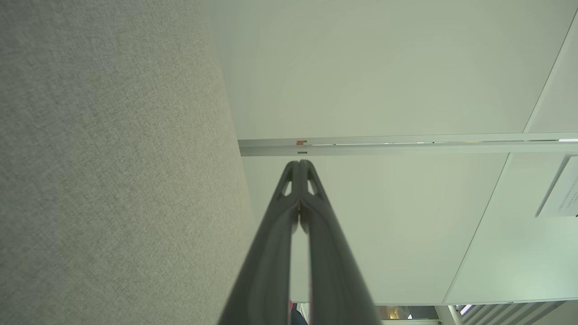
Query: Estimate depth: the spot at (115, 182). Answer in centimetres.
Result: 16.8 centimetres
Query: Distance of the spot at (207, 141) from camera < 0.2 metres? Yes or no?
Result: no
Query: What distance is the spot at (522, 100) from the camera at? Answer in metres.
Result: 0.580 metres
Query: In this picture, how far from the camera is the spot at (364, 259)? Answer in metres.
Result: 0.960 metres
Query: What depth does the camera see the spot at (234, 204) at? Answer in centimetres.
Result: 42.3 centimetres
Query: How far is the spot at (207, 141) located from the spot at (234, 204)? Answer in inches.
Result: 6.3 inches
